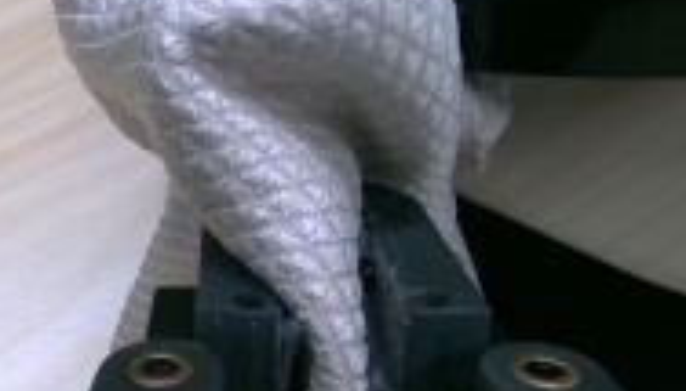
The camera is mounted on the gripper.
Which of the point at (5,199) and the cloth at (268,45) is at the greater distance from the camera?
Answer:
Comparing how far the point at (5,199) and the cloth at (268,45) are from the camera, the farther is the point at (5,199).
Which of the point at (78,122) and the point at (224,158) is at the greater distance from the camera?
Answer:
Comparing how far the point at (78,122) and the point at (224,158) are from the camera, the farther is the point at (78,122).
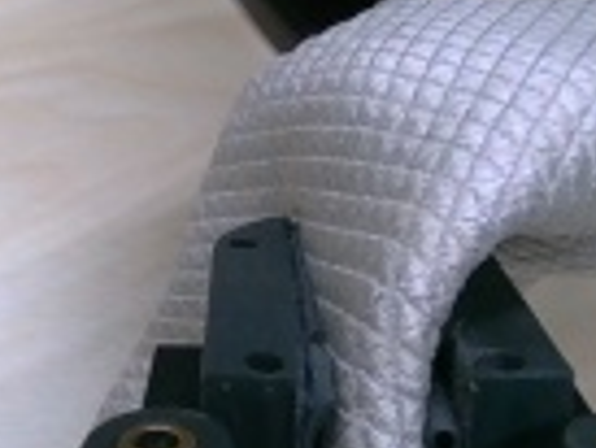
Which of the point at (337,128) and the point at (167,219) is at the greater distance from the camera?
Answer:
Comparing how far the point at (337,128) and the point at (167,219) are from the camera, the farther is the point at (167,219).
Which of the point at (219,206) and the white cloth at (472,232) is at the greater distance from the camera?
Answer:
Comparing how far the point at (219,206) and the white cloth at (472,232) are from the camera, the farther is the point at (219,206).
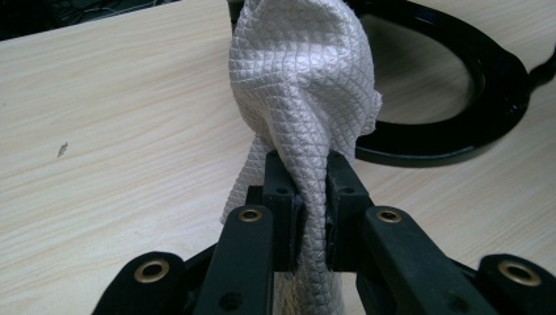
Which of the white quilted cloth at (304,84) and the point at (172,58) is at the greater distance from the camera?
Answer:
Comparing how far the white quilted cloth at (304,84) and the point at (172,58) are from the camera, the farther is the point at (172,58).
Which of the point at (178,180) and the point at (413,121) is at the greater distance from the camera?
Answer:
Comparing how far the point at (178,180) and the point at (413,121) are from the camera, the farther is the point at (413,121).
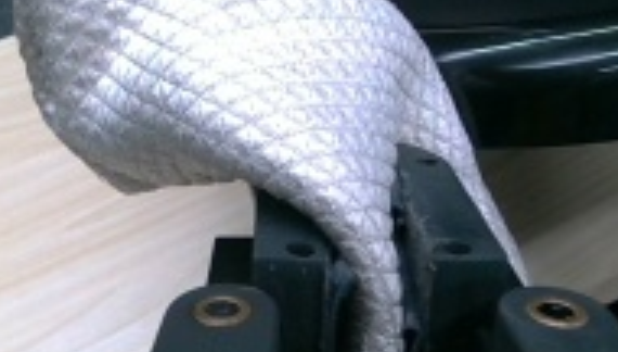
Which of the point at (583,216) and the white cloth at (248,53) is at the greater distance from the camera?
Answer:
Comparing how far the point at (583,216) and the white cloth at (248,53) are from the camera, the farther is the point at (583,216).
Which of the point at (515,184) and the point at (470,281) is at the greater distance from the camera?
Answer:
Comparing how far the point at (515,184) and the point at (470,281) are from the camera, the farther is the point at (515,184).
